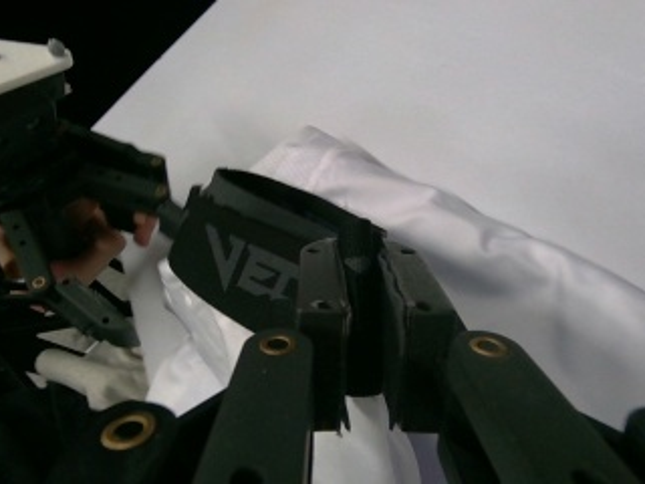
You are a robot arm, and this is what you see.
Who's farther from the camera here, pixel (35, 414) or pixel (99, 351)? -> Pixel (99, 351).
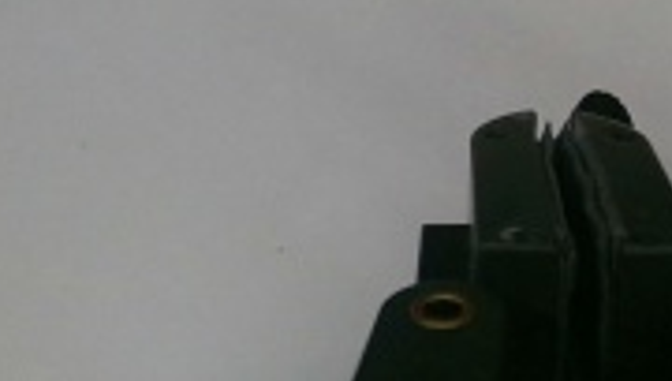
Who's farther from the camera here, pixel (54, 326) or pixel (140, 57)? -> Pixel (140, 57).
